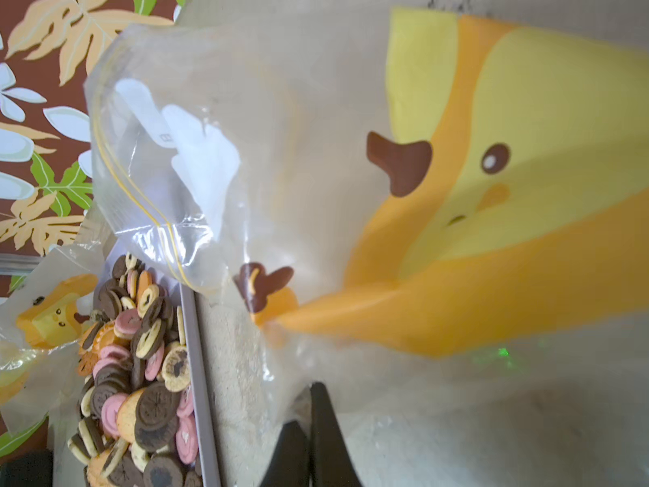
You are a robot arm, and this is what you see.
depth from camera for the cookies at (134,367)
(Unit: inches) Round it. Around 9 inches.
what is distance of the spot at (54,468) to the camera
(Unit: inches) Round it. The spot at (54,468) sits about 19 inches away.
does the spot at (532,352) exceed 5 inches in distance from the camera no
